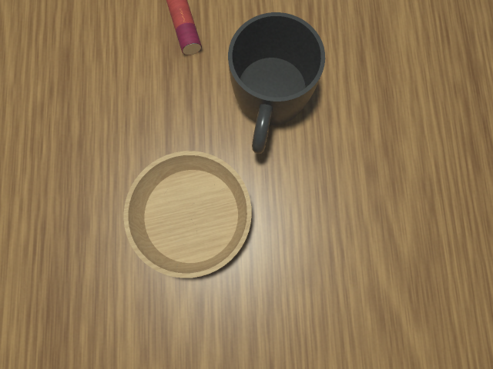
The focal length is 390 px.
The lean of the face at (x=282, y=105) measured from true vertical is 1°.
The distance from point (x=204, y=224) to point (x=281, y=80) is 14 centimeters.
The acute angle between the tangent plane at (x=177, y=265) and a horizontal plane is 67°.
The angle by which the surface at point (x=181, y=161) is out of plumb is 20°.
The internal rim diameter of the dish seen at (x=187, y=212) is 9 centimeters.
